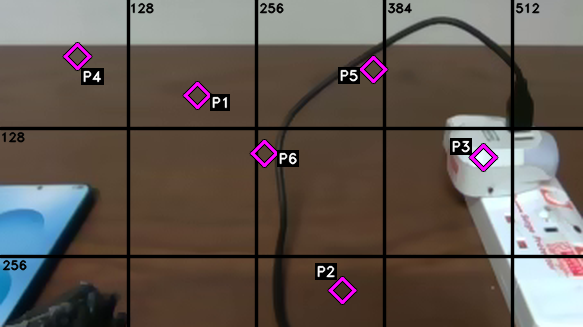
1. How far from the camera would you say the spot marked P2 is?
0.313 m
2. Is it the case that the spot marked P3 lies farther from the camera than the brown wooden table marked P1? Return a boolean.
false
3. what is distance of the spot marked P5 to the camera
0.550 m
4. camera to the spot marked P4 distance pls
0.596 m
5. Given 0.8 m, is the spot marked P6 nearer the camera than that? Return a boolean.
true
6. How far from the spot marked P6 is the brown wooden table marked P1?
0.119 m
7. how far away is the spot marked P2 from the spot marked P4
0.428 m
